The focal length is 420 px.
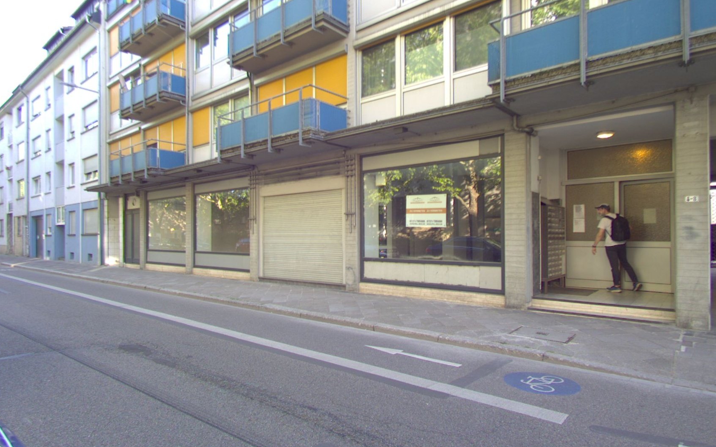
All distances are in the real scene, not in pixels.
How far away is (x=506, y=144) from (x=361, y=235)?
12.9 ft

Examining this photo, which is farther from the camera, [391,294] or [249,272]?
[249,272]

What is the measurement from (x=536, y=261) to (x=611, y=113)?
110 inches

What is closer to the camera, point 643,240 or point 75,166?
point 643,240

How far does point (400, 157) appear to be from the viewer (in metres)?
9.78

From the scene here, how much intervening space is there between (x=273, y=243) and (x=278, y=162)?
236 centimetres

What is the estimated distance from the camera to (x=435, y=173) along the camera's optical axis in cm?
1069

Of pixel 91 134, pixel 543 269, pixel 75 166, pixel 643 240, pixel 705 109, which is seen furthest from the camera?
pixel 75 166

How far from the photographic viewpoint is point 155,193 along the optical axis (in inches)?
691

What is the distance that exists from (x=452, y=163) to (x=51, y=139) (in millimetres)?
28715

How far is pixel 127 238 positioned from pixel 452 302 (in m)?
16.4

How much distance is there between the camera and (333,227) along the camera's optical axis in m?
11.0

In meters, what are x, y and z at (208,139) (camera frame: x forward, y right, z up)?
(14.82, -5.35, 2.92)

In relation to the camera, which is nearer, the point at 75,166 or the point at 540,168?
the point at 540,168

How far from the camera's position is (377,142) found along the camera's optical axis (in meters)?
10.0

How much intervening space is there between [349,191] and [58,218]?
24444 mm

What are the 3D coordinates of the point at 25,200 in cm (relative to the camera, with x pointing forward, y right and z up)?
(3100, -2537, 171)

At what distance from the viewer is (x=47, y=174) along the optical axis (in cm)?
2736

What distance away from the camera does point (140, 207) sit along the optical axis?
59.5 feet

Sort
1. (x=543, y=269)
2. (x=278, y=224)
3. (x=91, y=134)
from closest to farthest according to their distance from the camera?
(x=543, y=269), (x=278, y=224), (x=91, y=134)

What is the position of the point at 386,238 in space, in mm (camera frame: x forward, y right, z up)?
(11972, 794, -417)

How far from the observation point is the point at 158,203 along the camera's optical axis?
1848cm

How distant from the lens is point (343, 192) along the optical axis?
10.8 m
